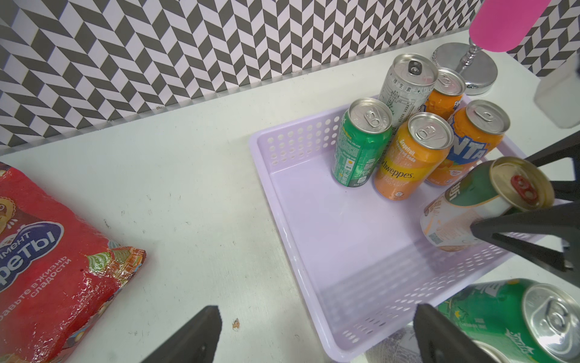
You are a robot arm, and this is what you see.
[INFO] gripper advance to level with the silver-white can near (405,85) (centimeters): 20
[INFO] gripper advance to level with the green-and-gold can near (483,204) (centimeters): 10
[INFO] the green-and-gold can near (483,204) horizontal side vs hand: right
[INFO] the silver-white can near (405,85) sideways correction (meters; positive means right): 0.11
